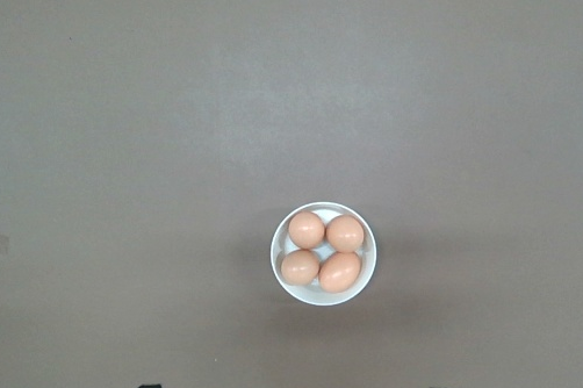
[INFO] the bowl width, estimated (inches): 4.8
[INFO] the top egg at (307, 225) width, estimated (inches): 1.6
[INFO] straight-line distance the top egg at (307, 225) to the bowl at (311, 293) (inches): 3.3
